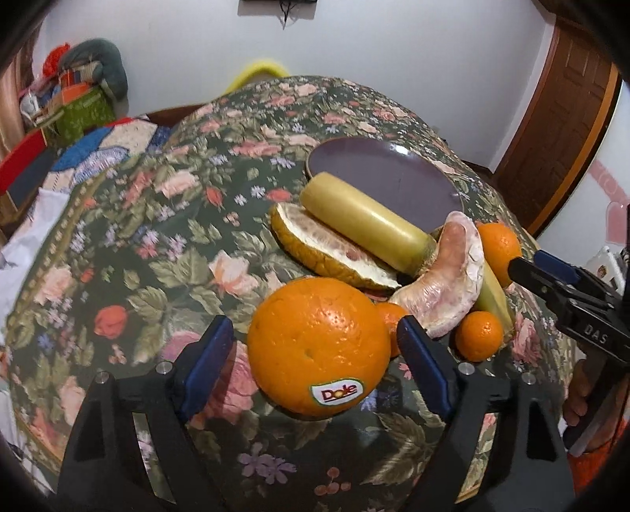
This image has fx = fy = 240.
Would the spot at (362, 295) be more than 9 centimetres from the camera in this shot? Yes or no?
Yes.
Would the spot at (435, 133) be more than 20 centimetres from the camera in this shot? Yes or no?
Yes.
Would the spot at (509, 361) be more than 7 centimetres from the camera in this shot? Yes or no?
Yes.
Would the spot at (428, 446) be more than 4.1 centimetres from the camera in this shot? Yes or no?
Yes.
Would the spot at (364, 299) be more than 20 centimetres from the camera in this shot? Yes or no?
No.
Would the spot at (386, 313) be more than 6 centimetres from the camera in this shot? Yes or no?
Yes.
